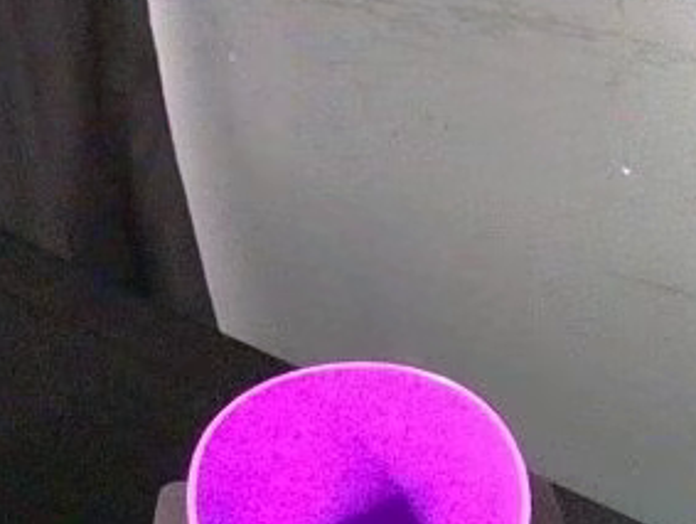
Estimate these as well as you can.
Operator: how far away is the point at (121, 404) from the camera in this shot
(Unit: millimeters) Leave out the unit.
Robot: 582
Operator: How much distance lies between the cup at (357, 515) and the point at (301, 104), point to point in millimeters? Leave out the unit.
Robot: 775
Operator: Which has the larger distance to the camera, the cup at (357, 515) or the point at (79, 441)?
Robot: point at (79, 441)
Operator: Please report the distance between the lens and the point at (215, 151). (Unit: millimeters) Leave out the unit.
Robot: 1030
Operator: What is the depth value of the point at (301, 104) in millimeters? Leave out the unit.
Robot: 922
